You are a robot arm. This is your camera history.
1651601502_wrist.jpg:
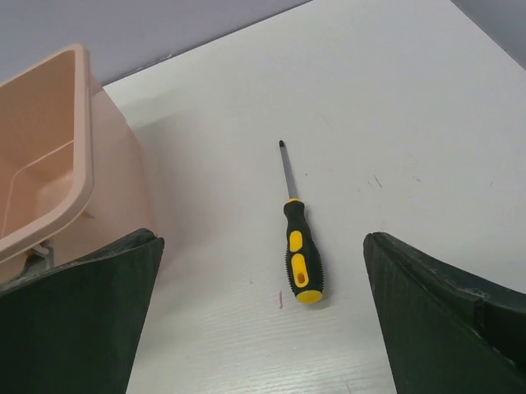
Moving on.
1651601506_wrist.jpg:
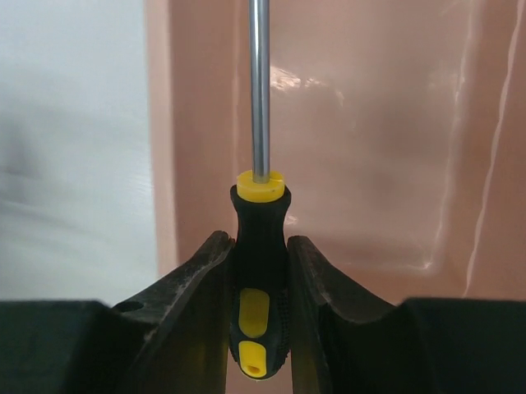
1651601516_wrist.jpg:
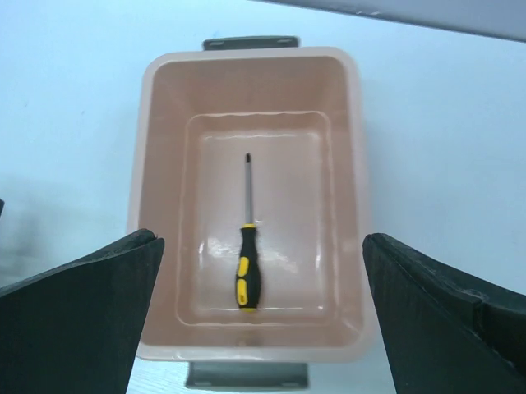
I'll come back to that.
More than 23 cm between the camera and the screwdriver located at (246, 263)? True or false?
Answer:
true
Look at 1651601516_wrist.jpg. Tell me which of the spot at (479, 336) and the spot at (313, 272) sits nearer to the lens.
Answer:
The spot at (479, 336), by the look of it.
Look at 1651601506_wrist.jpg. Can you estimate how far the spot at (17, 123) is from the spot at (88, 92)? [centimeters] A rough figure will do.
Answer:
Just about 8 cm.
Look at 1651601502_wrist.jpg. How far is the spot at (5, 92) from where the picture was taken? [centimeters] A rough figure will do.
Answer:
Approximately 42 cm.
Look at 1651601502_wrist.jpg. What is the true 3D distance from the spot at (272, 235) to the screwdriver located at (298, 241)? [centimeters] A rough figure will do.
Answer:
Roughly 5 cm in a straight line.
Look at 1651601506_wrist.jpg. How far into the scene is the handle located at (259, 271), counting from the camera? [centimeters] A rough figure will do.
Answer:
About 12 cm from the camera.
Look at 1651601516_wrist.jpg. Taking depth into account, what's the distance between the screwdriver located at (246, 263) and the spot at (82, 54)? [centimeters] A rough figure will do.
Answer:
Around 40 cm, point to point.
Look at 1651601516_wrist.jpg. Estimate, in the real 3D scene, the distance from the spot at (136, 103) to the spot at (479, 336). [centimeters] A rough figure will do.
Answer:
Looks like 52 cm.
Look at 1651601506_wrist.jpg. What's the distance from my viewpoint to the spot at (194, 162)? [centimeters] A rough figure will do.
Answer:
20 cm or so.
